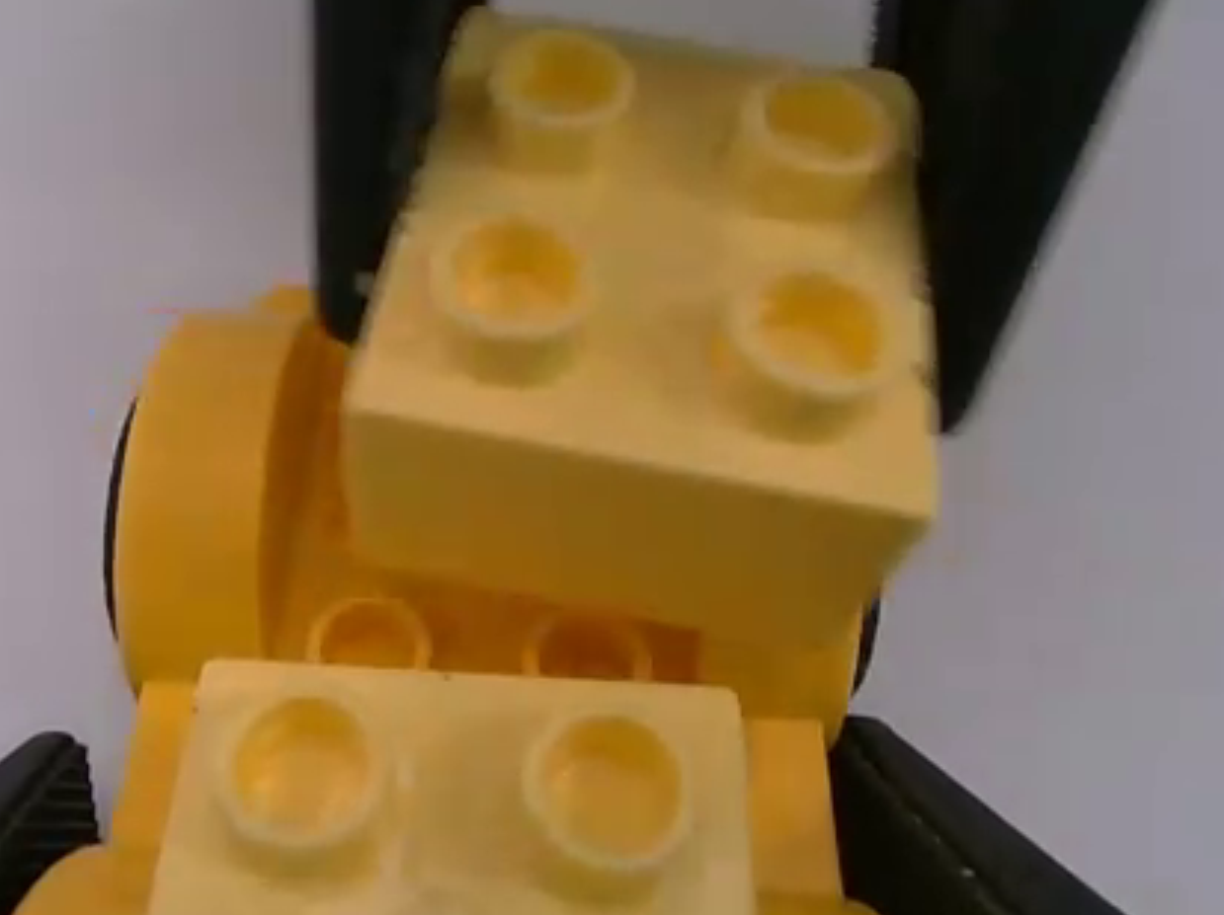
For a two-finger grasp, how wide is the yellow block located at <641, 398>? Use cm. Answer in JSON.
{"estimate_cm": 3.2}

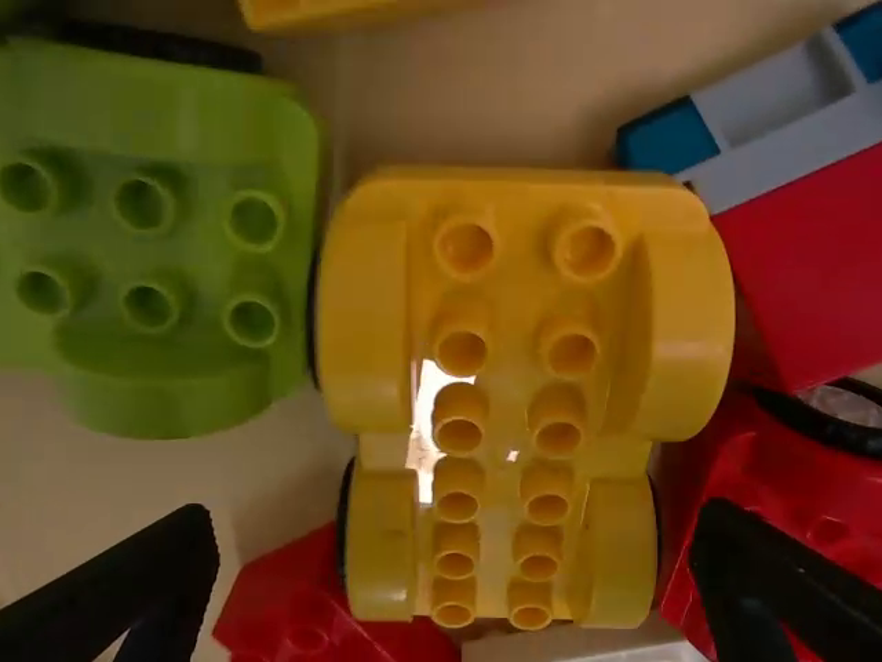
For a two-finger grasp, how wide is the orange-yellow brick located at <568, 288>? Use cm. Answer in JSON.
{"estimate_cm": 5.6}

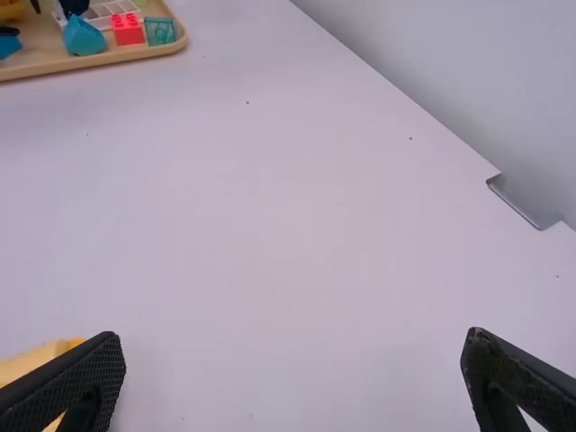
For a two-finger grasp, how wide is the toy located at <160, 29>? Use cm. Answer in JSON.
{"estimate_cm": 3.3}

